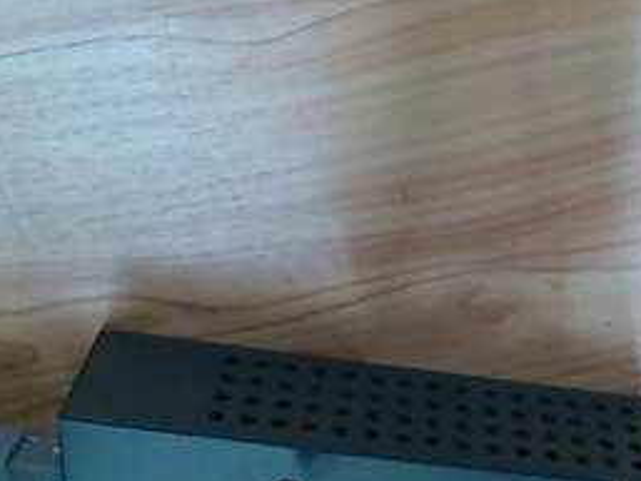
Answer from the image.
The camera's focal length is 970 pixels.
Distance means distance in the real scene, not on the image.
What is the direct line distance between the point at (465, 402) and the point at (56, 322)? No need to be exact. Answer: 7 centimeters
Depth check: which is nearer the camera, the point at (56, 322) or the point at (308, 6)? Answer: The point at (308, 6)
What distance separates the point at (308, 6) from the point at (41, 53)? No need to be exact. Answer: 4 centimeters
depth from camera for the point at (315, 417)
No need to be exact. Answer: 16 centimeters
what depth is the point at (41, 53) at
No need to be exact. Answer: 15 centimeters
Find the depth of the point at (505, 434). No need to be exact. Answer: 16 centimeters
depth of the point at (365, 188)
No need to be exact. Answer: 16 centimeters
What's the camera's distance to the point at (465, 402)? No need to be exact. Answer: 16 centimeters
